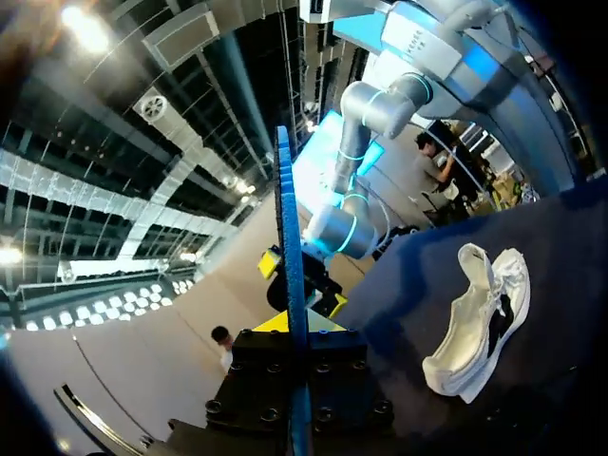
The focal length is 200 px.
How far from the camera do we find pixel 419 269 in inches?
24.21

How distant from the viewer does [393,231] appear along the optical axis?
1.879 metres

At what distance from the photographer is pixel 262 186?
6.911 metres

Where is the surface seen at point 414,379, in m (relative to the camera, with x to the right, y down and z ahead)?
(0.224, 0.292, 0.273)

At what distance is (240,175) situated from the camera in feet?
21.130

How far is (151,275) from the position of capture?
5.618 meters

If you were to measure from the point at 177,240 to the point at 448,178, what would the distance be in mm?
7312

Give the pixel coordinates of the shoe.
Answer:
[474,322]

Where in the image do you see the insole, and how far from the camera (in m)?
(289, 247), 0.081 m

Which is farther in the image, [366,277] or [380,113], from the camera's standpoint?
[366,277]

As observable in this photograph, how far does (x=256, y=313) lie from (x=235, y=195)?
16.594ft

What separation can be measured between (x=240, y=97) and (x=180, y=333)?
541.4 cm

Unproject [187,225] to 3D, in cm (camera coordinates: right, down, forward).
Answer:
(-353.0, -22.3, 548.8)

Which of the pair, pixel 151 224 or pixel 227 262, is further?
pixel 151 224

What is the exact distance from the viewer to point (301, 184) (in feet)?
7.070

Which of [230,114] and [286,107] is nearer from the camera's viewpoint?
[230,114]

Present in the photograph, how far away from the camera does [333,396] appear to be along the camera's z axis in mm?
51

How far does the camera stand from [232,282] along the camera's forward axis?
2726 mm

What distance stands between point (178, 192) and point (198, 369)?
465.7 centimetres
